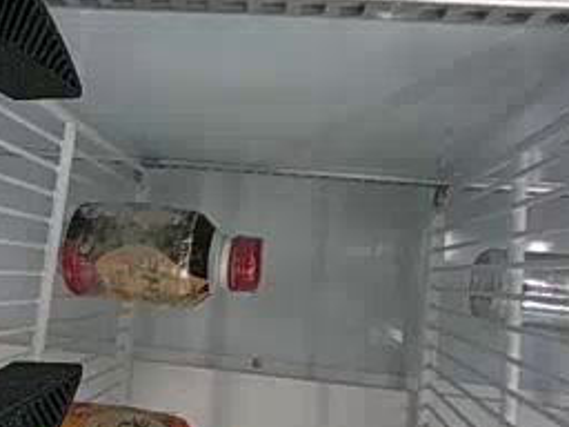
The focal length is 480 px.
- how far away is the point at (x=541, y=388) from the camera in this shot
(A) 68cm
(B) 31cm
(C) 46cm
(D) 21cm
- (C) 46cm
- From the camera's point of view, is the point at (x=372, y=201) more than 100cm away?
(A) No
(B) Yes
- (A) No
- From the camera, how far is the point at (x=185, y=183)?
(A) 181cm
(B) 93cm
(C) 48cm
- (C) 48cm
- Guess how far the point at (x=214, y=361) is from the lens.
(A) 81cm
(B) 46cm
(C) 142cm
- (B) 46cm
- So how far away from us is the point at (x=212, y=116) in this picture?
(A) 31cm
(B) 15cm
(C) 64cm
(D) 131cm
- (A) 31cm
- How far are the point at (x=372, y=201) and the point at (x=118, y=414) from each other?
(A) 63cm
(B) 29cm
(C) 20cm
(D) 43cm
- (B) 29cm
